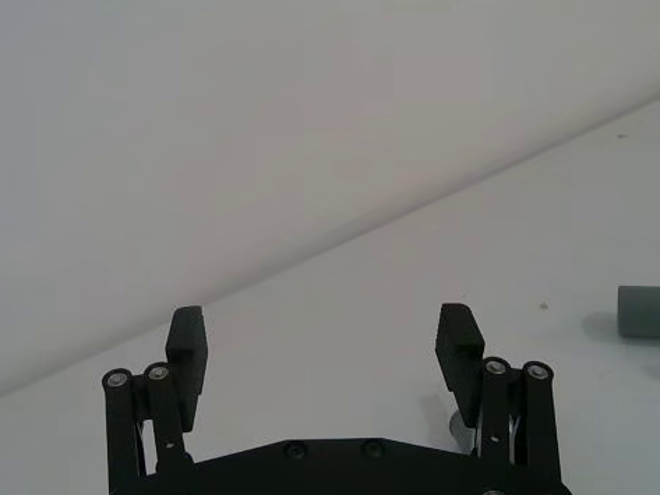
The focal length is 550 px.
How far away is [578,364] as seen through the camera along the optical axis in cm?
29.5

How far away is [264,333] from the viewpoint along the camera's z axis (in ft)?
1.136

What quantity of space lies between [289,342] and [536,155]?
340 millimetres

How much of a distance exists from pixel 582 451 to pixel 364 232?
0.818ft

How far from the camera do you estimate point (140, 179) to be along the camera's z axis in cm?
32.9

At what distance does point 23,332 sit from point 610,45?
1.866ft

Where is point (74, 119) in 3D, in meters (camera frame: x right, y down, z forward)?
(-0.140, -0.070, 0.295)

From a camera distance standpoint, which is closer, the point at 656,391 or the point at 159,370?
the point at 159,370

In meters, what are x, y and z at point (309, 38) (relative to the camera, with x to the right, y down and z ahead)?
(-0.014, -0.138, 0.365)

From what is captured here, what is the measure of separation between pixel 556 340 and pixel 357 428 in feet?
0.415

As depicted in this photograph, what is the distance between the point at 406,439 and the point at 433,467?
16.1 centimetres

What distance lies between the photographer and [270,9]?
340mm

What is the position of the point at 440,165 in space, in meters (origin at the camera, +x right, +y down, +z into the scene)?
(0.095, -0.071, 0.484)

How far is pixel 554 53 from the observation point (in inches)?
20.19

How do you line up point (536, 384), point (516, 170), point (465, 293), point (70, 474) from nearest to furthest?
point (536, 384)
point (70, 474)
point (465, 293)
point (516, 170)

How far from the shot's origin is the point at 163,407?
0.447 ft

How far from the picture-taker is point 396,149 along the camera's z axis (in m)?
0.448

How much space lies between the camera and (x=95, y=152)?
30.8 centimetres

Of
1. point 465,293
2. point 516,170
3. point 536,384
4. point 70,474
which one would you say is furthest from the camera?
point 516,170

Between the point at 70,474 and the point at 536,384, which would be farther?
the point at 70,474

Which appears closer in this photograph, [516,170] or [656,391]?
[656,391]

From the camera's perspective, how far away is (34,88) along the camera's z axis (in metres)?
0.278

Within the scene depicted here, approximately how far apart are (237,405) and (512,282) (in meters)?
0.195
